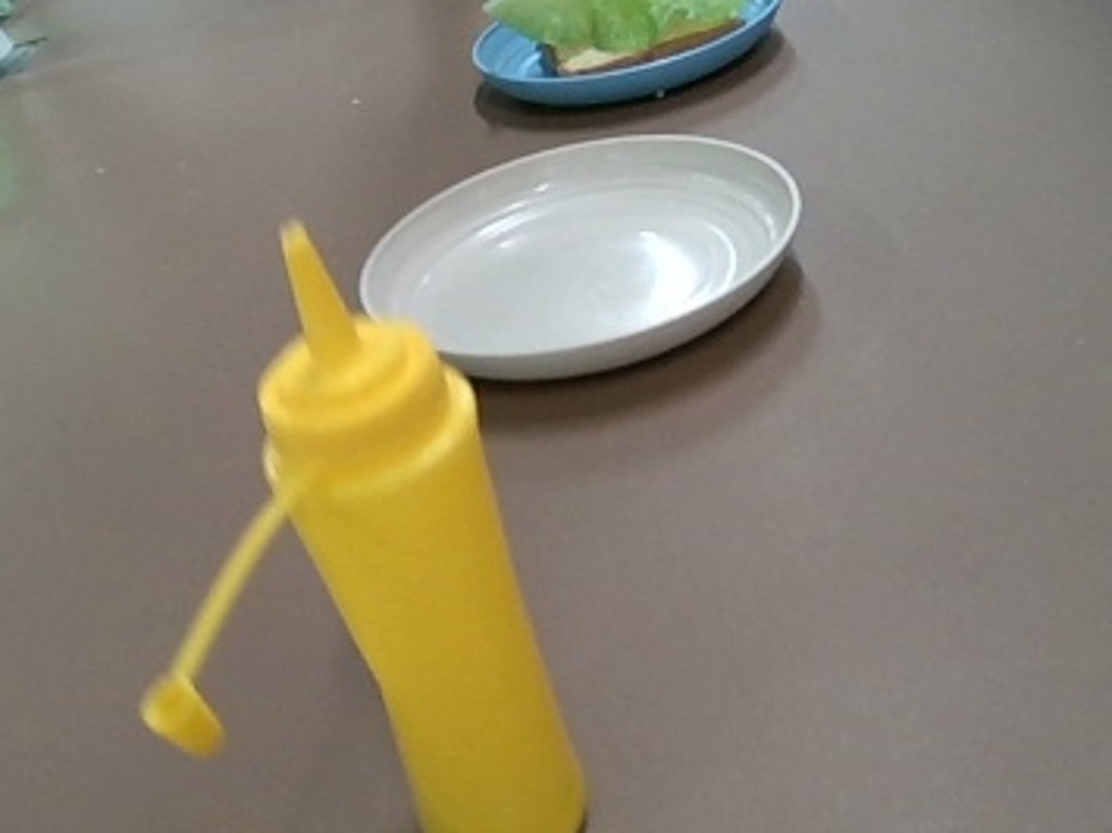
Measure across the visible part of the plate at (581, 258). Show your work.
Actual size ~ 19.3 cm
Edge pixels: (371, 311), (799, 204)
Size in the image = sqrt((799 - 371)**2 + (311 - 204)**2) = 441 px
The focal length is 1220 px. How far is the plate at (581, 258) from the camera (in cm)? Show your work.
Depth = focal length * actual size / size in the image = 1220 * 19.3 / 441 = 53.4 cm
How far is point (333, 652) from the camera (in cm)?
40.5
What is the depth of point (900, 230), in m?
0.53
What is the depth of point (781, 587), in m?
0.38
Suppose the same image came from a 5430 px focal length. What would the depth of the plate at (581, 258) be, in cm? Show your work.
Depth = focal length * actual size / size in the image = 5430 * 19.3 / 441 = 237.6 cm
